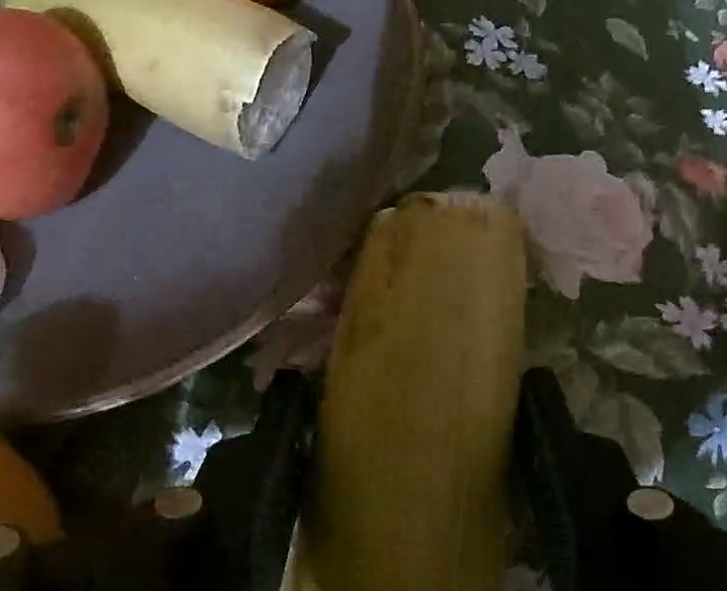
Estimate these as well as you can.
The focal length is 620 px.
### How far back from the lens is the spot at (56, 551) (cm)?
roughly 7.2 centimeters

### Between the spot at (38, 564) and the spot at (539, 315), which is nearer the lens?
the spot at (38, 564)

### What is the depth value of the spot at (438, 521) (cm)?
roughly 9.4 centimeters

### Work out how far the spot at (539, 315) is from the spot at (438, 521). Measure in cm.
roughly 6.2 centimeters

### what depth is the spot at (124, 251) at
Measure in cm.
roughly 14.1 centimeters

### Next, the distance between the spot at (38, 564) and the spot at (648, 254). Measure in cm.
roughly 14.7 centimeters

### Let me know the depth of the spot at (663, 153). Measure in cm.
roughly 16.0 centimeters

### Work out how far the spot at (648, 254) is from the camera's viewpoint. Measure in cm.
roughly 14.6 centimeters

